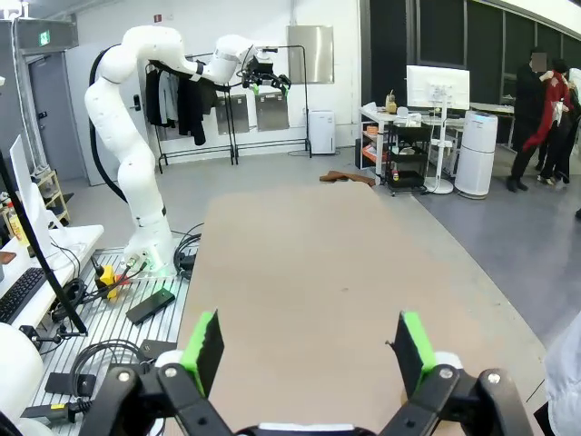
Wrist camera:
**Question:** What's the depth to the surface at column 226, row 129?
**Answer:** Approximately 14.0 feet.

**Question:** ok so the surface at column 383, row 67 and the surface at column 176, row 302, which one is further away from the camera in this shot
**Answer:** The surface at column 383, row 67.

**Question:** dist the surface at column 360, row 254 to the surface at column 29, row 280?
**Answer:** Approximately 3.6 feet.

**Question:** Let me know the depth of the surface at column 360, row 254.
**Answer:** Approximately 2.6 feet.

